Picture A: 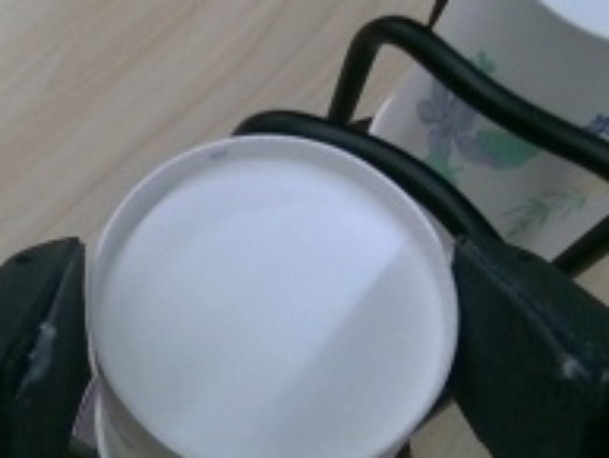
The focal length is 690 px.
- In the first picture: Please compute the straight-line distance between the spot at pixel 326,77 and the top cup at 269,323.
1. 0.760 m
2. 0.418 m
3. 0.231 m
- 3.
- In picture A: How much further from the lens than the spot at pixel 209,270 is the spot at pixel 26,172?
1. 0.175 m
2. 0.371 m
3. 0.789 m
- 1.
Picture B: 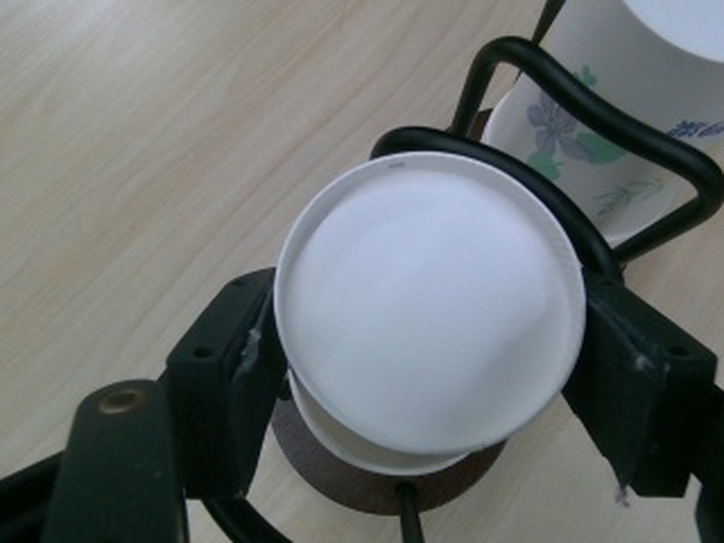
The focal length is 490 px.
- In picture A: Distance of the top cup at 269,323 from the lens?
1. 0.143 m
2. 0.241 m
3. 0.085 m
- 3.
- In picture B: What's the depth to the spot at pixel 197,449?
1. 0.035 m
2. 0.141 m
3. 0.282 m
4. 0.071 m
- 4.
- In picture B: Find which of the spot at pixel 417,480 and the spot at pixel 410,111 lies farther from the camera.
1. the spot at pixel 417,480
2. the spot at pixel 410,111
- 2.
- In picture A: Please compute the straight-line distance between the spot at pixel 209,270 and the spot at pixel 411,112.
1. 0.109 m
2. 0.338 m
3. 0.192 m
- 1.
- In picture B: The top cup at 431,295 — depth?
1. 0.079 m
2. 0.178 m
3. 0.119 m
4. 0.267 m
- 1.
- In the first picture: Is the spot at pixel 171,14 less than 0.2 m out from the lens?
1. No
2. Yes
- 1.
